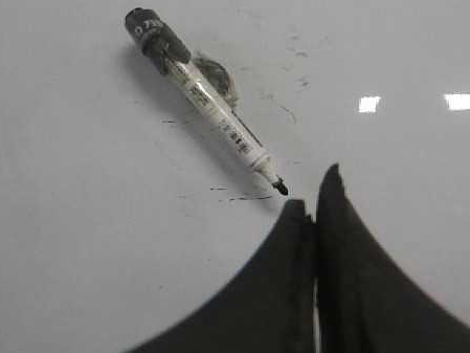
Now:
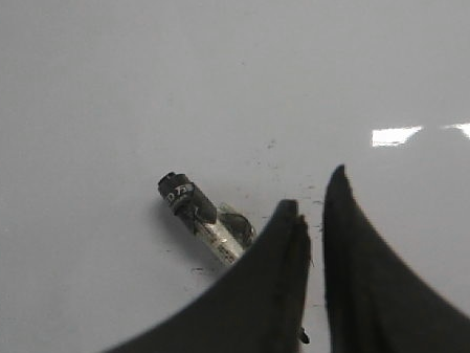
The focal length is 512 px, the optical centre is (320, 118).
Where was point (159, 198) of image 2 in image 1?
[127, 43]
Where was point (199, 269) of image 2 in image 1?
[171, 122]
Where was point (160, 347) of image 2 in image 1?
on the gripper
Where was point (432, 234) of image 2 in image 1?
[424, 91]
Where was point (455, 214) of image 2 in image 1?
[450, 70]
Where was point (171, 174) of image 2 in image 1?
[138, 9]
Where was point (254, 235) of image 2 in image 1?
[233, 89]
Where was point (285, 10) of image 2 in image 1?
out of view
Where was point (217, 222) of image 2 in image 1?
[190, 63]
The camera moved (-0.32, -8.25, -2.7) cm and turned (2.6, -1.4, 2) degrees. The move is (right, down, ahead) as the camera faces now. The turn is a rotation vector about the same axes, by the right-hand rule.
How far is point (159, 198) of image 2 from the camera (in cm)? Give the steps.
Match in image 1: (127, 43)
Lens distortion: small
With the camera's turn undone = (127, 43) rotated by (-2.6, 1.4, -2) degrees = (140, 74)
Disparity in y = 74 - 198 = -124 px
Pixels from centre = 74 - 118 = -44 px
Depth = (focal length * move down - pixels from centre * move ahead) / disparity = (512 * (-8.25) - (-44) * (-2.7)) / (-124) = (-4224 - 118.8) / (-124) = -4342.8 / (-124) = 35.0 cm
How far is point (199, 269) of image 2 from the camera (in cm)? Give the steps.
Match in image 1: (171, 122)
Lens distortion: small
With the camera's turn undone = (171, 122) rotated by (-2.6, 1.4, -2) degrees = (185, 150)
Disparity in y = 150 - 269 = -119 px
Pixels from centre = 150 - 118 = 32 px
Depth = (focal length * move down - pixels from centre * move ahead) / disparity = (512 * (-8.25) - 32 * (-2.7)) / (-119) = (-4224 - (-86.4)) / (-119) = -4137.6 / (-119) = 34.8 cm
